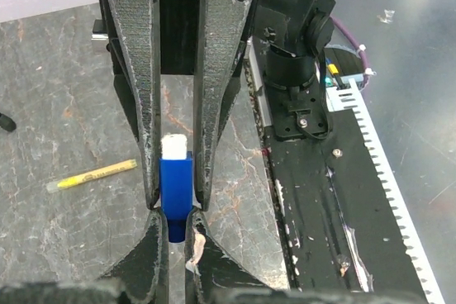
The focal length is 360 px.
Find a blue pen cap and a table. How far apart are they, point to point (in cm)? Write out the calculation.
Blue pen cap: pixel (175, 189), depth ≈ 13.1 cm
Table: pixel (34, 97), depth ≈ 55.4 cm
Gap in the image plane ≈ 26.0 cm
Depth gap = 55.4 − 13.1 = 42.3 cm
Straight-line distance = √(gap in the image plane² + depth gap²) = √(26.0² + 42.3²) = 49.7 cm
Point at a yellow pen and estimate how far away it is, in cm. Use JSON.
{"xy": [93, 173], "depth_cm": 45.2}
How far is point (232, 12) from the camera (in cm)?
12.3
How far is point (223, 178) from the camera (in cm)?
42.9
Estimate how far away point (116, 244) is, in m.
0.411
